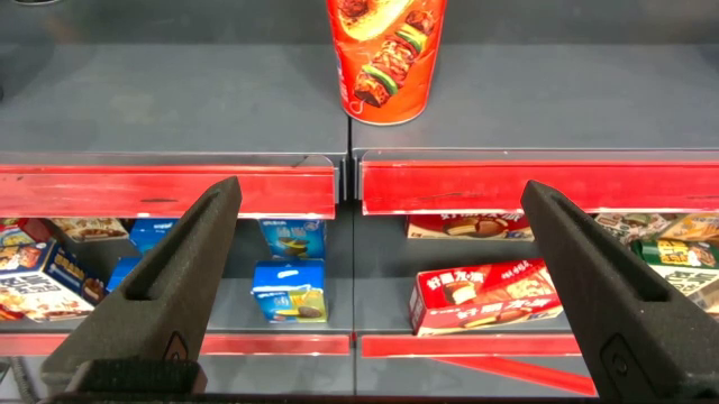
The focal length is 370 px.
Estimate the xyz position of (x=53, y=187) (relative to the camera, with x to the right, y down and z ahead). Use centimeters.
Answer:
(-21.3, -0.9, 25.5)

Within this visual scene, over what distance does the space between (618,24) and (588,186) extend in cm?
19.1

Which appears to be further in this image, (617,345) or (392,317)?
(392,317)

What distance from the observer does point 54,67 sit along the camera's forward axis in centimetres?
31.6

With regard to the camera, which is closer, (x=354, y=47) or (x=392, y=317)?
(x=354, y=47)

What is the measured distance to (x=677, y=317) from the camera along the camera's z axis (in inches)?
2.82

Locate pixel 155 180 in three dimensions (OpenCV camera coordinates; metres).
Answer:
(-0.139, -0.015, 0.251)

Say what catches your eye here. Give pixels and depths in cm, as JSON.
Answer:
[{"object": "skewer-print red can", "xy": [385, 56], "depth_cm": 22.1}, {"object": "red box", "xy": [483, 297], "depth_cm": 46.3}, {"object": "blue box", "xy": [289, 290], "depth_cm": 45.0}]

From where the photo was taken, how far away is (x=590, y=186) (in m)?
0.246

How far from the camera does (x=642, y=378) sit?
7.1 cm

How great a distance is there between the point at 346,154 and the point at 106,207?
0.178m

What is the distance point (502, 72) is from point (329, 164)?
0.164m

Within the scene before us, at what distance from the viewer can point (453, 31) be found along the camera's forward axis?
1.084ft

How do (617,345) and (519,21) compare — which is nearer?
(617,345)

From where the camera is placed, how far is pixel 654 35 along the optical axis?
321mm

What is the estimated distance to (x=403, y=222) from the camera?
0.622 meters

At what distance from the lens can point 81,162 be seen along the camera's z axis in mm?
254

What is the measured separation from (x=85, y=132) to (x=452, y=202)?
10.65 inches
